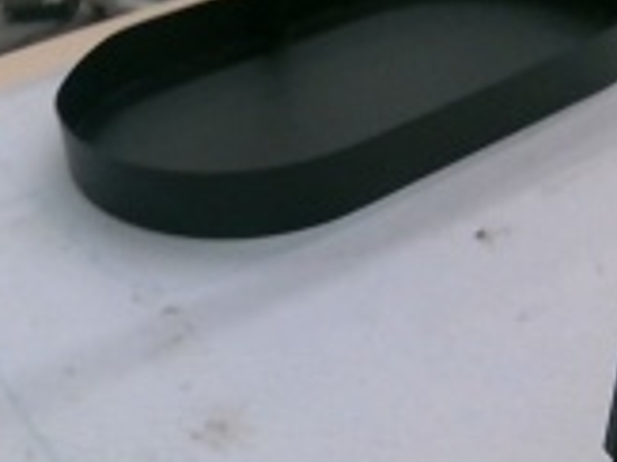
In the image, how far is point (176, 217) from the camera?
308 mm

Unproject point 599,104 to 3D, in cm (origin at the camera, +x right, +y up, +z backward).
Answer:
(12.8, 5.7, -39.9)

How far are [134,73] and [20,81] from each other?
10.2 centimetres

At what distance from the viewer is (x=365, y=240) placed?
1.030ft

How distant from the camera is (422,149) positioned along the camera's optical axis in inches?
13.23

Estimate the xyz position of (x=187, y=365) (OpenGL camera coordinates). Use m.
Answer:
(-0.039, -0.043, -0.257)

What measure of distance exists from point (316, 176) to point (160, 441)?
118 mm

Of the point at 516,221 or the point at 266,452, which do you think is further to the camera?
the point at 516,221

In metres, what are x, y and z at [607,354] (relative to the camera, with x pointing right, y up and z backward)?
(0.088, -0.038, -0.266)

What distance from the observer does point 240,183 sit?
0.299 m

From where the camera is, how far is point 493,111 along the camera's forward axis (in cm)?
35.8

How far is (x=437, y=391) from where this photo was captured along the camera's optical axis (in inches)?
9.89

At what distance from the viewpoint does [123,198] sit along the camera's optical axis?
31.1 centimetres

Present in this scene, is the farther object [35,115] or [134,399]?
[35,115]

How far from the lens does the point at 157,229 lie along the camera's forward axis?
0.314m

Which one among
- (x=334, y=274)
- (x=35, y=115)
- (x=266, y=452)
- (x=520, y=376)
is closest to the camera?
(x=266, y=452)

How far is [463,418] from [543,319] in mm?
53

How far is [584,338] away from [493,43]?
0.721 ft

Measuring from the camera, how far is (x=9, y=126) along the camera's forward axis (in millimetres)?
387

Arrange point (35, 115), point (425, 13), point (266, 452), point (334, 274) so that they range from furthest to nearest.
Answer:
point (425, 13) > point (35, 115) > point (334, 274) > point (266, 452)

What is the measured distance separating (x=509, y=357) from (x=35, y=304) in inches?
6.21

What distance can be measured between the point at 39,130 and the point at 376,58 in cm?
17.6
